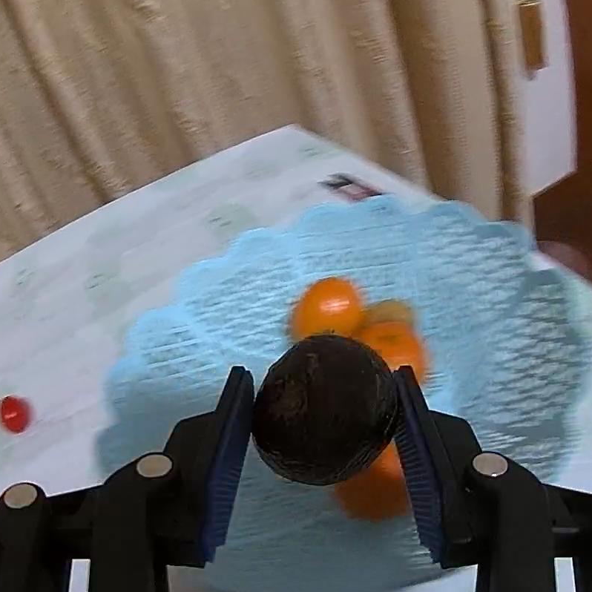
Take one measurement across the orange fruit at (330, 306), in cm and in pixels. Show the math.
True span ≈ 3.6 cm
Edges: (293, 310), (362, 304)
Apparent span = sqrt((362 - 293)^2 + (310 - 304)^2) = 69 px
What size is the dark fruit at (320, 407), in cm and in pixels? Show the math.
True span ≈ 3.5 cm
Edges: (275, 362), (373, 460)
Apparent span = sqrt((373 - 275)^2 + (460 - 362)^2) = 139 px
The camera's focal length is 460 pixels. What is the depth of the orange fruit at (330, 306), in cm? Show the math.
Distance from the camera = focal length * true span / apparent span = 460 * 3.6 / 69 = 24.0 cm
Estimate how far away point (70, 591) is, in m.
0.159
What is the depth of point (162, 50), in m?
0.588
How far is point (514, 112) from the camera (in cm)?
86.6
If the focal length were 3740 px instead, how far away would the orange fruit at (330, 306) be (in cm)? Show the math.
Distance from the camera = focal length * true span / apparent span = 3740 * 3.6 / 69 = 195.1 cm
